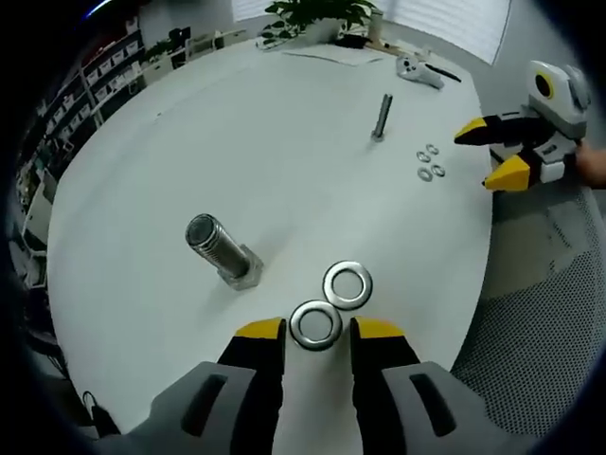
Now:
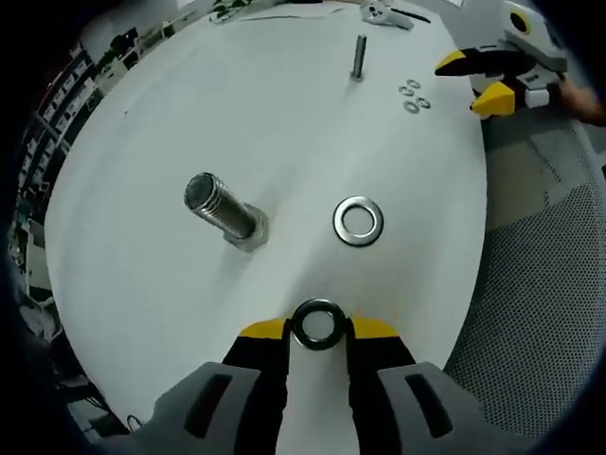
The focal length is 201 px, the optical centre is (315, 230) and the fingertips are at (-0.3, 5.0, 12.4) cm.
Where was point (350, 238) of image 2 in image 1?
[337, 301]
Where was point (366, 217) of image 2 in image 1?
[356, 282]
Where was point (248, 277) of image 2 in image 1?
[235, 311]
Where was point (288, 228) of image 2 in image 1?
[279, 278]
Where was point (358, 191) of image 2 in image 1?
[353, 256]
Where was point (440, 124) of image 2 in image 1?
[451, 194]
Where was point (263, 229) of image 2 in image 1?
[256, 274]
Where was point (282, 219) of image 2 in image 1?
[276, 268]
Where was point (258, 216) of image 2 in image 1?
[253, 261]
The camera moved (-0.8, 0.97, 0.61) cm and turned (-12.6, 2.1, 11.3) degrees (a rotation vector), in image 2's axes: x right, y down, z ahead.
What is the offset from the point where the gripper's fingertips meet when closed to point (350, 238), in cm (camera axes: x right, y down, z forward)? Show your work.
In image 1: (337, 301)
Lens distortion: too large to triangulate
Depth by eye ≈ 13.7 cm
Right of the camera = (x − centre x) × depth ÷ focal length = (350 − 315) × 13.7 ÷ 201 = 2.4 cm
Down from the camera = (y − centre y) × depth ÷ focal length = (238 − 230) × 13.7 ÷ 201 = 0.5 cm
From the fingertips = (right, down, depth) − fingertips = (2.4, 0.5, 13.7) − (-0.3, 5.0, 12.4) = (2.7, -4.5, 1.3) cm
Between the fingers? no
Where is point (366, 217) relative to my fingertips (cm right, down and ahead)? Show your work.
In image 1: (356, 282)
Lens distortion: small
Corrected for the turn = (356, 282) rotated by (12.6, -2.1, -11.3) degrees = (352, 229)
Parallax in x = 352 − 366 = -14 px
Pixels from centre = 352 − 315 = 37 px
Depth = (focal length × move right − pixels from centre × move ahead) ÷ parallax = (201 × (-0.8) − 37 × 0.61) ÷ (-14) = (-160.8 − 22.57) ÷ (-14) = -183.37 ÷ (-14) = 13.1 cm
Right of the camera = (x − centre x) × depth ÷ focal length = (366 − 315) × 13.1 ÷ 201 = 3.3 cm
Down from the camera = (y − centre y) × depth ÷ focal length = (217 − 230) × 13.1 ÷ 201 = -0.8 cm
From the fingertips = (right, down, depth) − fingertips = (3.3, -0.8, 13.1) − (-0.3, 5.0, 12.4) = (3.6, -5.8, 0.7) cm
Between the fingers? no
